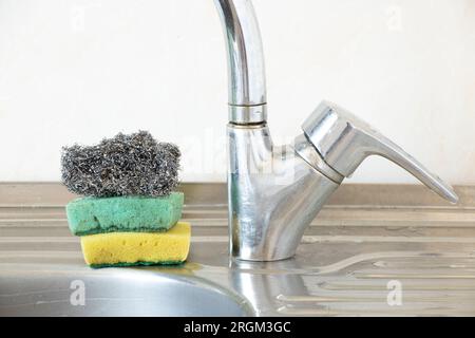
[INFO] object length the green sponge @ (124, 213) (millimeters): 86
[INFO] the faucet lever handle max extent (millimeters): 128
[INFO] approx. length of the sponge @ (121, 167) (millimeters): 89
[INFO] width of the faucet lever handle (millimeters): 42
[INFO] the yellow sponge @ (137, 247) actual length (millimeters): 82
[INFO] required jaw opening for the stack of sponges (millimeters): 101
